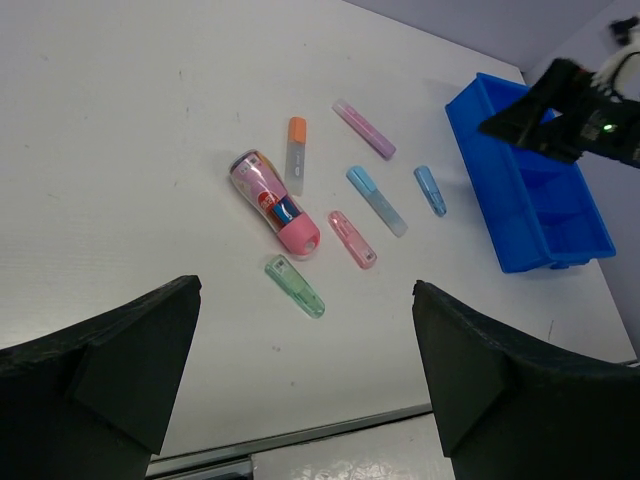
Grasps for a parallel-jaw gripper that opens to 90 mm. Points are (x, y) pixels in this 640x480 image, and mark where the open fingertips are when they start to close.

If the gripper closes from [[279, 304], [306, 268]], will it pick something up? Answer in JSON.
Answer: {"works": true}

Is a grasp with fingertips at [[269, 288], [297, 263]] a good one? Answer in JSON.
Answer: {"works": false, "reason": "blocked"}

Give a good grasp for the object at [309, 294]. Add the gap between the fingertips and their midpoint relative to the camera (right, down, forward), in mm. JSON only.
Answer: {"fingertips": [[282, 301], [307, 274]], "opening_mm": 46, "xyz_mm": [-28, 50, 450]}

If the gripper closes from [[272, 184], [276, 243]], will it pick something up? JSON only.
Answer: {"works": false, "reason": "finger_hits_object"}

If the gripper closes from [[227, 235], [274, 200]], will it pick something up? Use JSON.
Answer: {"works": false, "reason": "finger_hits_object"}

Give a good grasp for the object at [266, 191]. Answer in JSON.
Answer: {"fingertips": [[246, 224], [292, 192]]}

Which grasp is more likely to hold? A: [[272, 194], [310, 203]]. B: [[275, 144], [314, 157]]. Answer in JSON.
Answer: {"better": "B", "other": "misses"}

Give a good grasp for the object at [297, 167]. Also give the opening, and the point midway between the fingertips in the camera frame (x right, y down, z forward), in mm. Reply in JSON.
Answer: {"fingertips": [[279, 147], [310, 156]], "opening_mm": 45, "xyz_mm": [-34, -122, 523]}

